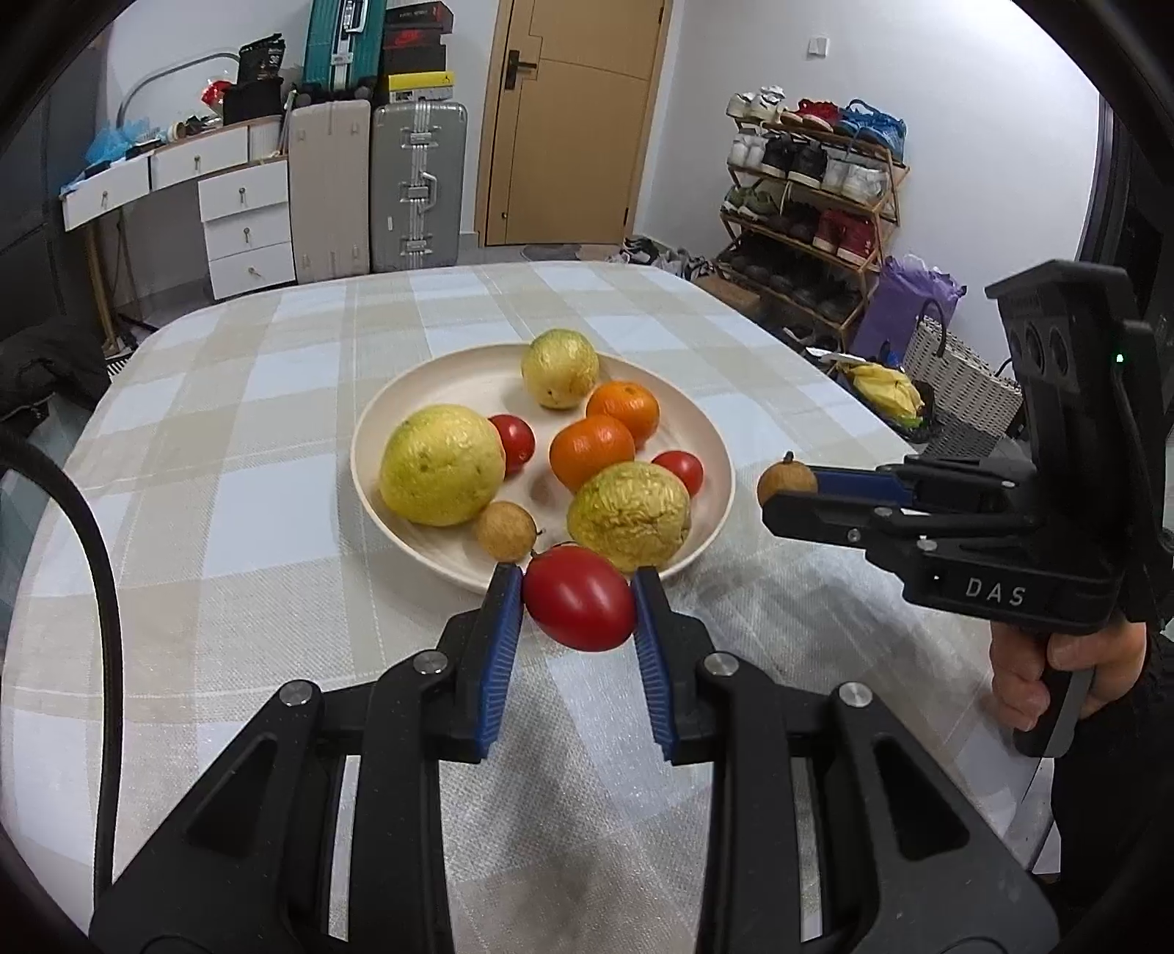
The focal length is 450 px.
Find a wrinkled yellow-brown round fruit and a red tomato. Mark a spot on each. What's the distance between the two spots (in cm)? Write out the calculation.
Wrinkled yellow-brown round fruit: pixel (629, 514), depth ≈ 20.3 cm
Red tomato: pixel (580, 601), depth ≈ 11.0 cm
Difference across the image ≈ 2.6 cm
Depth difference = 20.3 - 11.0 = 9.3 cm
Total distance = √(difference across the image² + depth difference²) = √(2.6² + 9.3²) = 9.7 cm
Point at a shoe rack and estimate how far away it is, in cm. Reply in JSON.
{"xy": [882, 213], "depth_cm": 124.6}
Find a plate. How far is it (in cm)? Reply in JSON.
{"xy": [483, 379], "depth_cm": 33.9}
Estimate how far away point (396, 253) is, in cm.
166.9
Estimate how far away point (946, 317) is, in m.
1.087
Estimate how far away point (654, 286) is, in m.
0.622
